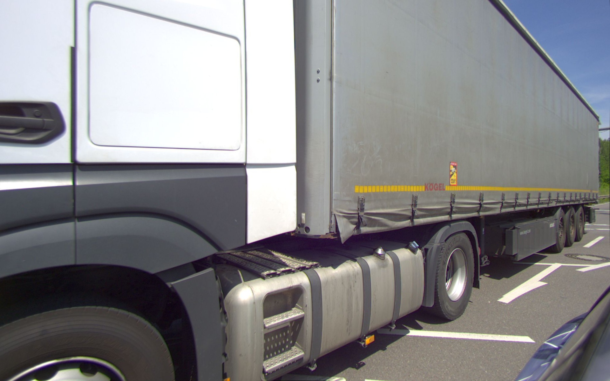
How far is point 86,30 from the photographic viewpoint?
4.23ft

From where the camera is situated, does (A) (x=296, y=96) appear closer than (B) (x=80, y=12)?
No

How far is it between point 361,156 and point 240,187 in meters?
1.11

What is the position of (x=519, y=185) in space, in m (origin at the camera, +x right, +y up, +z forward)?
(3.39, 0.03, 4.90)

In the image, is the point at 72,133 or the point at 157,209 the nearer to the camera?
the point at 72,133

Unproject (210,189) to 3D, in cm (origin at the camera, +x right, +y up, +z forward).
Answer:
(-47, -1, 163)

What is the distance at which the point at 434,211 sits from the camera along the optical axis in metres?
3.16

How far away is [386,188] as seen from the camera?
8.53 ft

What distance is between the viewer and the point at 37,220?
117 cm

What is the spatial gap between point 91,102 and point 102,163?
0.25 metres

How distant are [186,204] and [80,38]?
2.55 feet

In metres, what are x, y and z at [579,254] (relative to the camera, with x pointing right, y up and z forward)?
(6.29, -1.47, 7.13)

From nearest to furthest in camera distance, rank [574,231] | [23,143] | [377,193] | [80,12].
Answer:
[23,143] < [80,12] < [377,193] < [574,231]

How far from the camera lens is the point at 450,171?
3.40m

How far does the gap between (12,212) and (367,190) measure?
2056 mm

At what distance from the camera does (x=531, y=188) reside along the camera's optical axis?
18.4ft

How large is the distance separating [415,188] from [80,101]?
8.31ft

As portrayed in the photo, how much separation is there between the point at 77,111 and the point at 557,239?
8.47 m

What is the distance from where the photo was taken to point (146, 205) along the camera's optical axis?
1411 mm

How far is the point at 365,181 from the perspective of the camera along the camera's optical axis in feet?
8.13

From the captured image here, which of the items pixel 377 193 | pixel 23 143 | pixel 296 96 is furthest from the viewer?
pixel 377 193

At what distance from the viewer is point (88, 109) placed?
4.26 ft

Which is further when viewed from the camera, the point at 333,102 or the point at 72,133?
the point at 333,102
